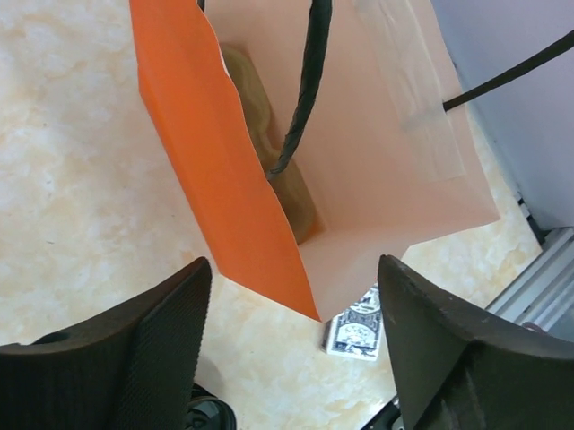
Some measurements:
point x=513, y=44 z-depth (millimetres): 501
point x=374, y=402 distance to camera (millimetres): 458
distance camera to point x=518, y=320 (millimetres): 535
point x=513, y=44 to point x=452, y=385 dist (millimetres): 564
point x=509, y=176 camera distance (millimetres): 560
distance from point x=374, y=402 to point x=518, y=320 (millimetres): 247
